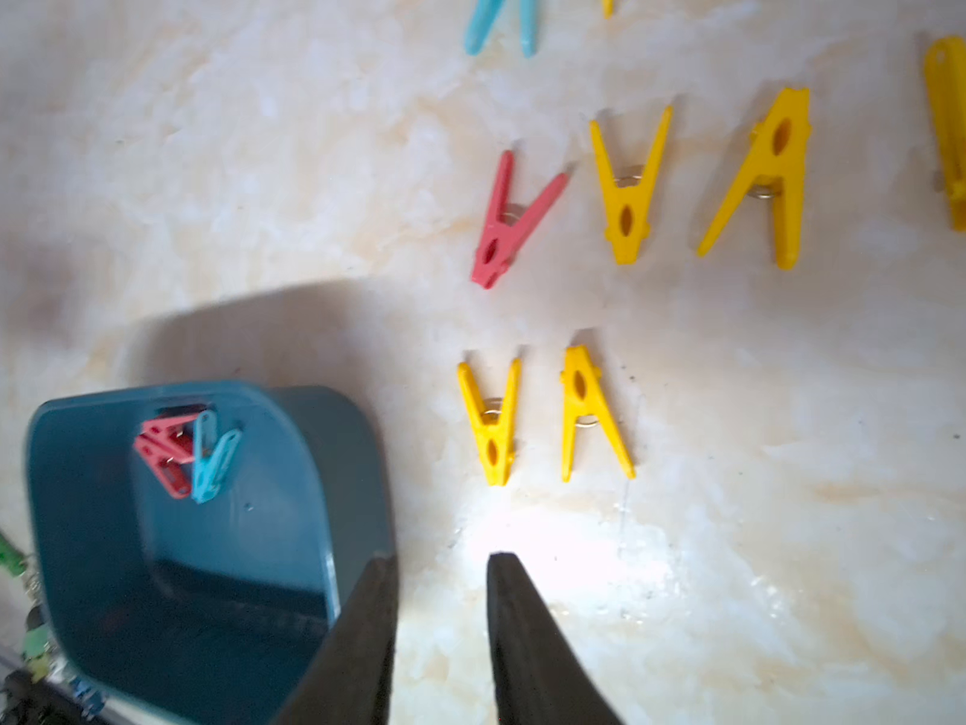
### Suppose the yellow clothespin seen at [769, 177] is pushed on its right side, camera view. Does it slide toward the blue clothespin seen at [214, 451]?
yes

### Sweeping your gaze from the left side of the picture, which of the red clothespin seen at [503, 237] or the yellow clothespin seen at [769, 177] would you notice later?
the yellow clothespin

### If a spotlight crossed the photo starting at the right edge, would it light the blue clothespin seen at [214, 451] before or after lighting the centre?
after

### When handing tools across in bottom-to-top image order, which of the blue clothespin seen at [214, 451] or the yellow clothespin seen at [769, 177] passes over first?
the blue clothespin

